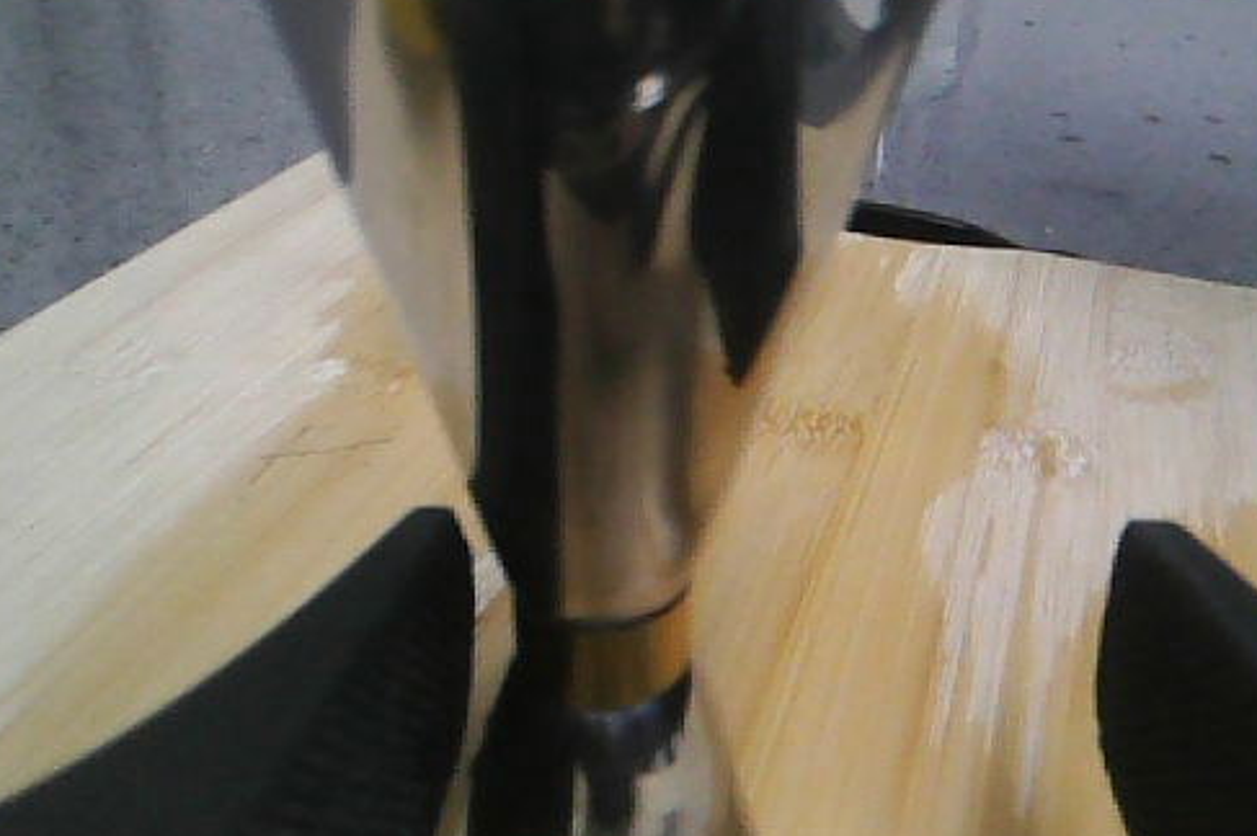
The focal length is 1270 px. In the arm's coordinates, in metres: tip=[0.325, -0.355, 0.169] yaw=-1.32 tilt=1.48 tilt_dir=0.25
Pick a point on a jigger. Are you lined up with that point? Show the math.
Jigger: at (600, 27)
Spot straight below the gripper: (794, 601)
Error right in the image ≈ -0.014 m
Error up in the image ≈ -0.027 m, ignoring height (the point only appears above the landing spot because of the viewpoint)
Image right, in the arm's axes = (cos(yaw), sin(yaw)) = (cos(-1.32), sin(-1.32)) = (0.248, -0.969)
Image up, in the arm's axes = (-sin(yaw), cos(yaw)) = (0.969, 0.248)
Move = error right × image right + error up × image up = -0.014 × (0.248, -0.969) + (-0.027) × (0.969, 0.248) = (-0.030, 0.007) m
Goal = tip + move = (0.325, -0.355) + (-0.030, 0.007) = (0.295, -0.348) m
Distance to move = √((-0.030)² + 0.007²) = 0.031 m
Lined up (within 0.02 m)? 0.031 ≥ 0.02, so no
